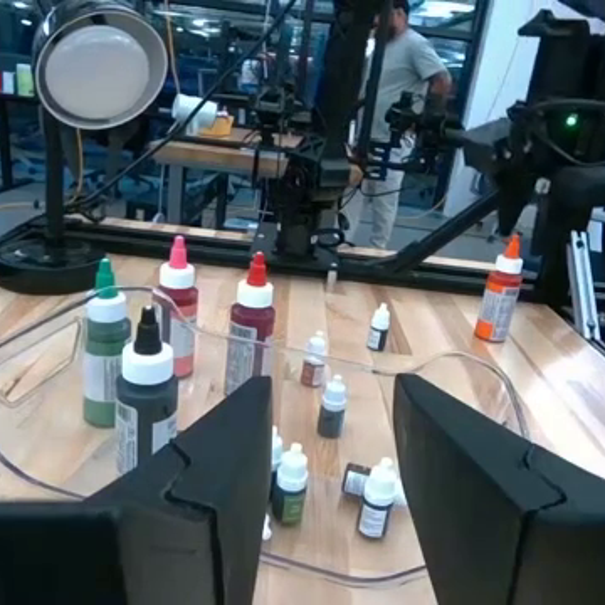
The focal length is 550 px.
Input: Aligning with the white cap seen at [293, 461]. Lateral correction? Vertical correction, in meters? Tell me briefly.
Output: Move the gripper 0.008 meters to the left and 0.136 meters down.
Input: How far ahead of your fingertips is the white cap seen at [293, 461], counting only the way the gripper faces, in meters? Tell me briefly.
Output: About 0.171 meters, forward only.
